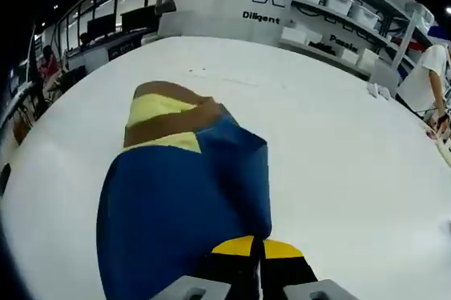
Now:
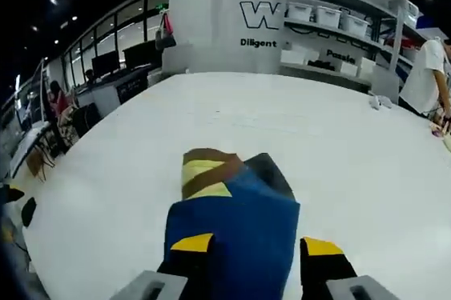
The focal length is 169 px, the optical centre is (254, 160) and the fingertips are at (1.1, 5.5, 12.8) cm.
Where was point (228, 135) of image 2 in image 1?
[211, 91]
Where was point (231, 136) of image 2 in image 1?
[214, 93]
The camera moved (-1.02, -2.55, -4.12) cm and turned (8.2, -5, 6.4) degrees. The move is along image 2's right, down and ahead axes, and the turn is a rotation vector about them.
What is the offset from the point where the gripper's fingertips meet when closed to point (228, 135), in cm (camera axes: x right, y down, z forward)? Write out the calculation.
Match in image 1: (211, 91)
Lens distortion: too large to triangulate
Depth ≈ 36.3 cm
Right of the camera = (x − centre x) × depth ÷ focal length = (228 − 254) × 36.3 ÷ 169 = -5.6 cm
Down from the camera = (y − centre y) × depth ÷ focal length = (135 − 160) × 36.3 ÷ 169 = -5.4 cm
Offset = (right, down, depth) − fingertips = (-5.6, -5.4, 36.3) − (1.1, 5.5, 12.8) = (-6.7, -10.9, 23.5) cm
Is that point where the fingertips would close? no
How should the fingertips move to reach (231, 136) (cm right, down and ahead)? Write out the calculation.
Match in image 1: (214, 93)
Lens distortion: too large to triangulate
Depth ≈ 36.2 cm
Right of the camera ≈ -4.8 cm
Down from the camera ≈ -5.3 cm
Offset = (right, down, depth) − fingertips = (-4.8, -5.3, 36.2) − (1.1, 5.5, 12.8) = (-5.9, -10.8, 23.4) cm
Is that point where the fingertips would close? no
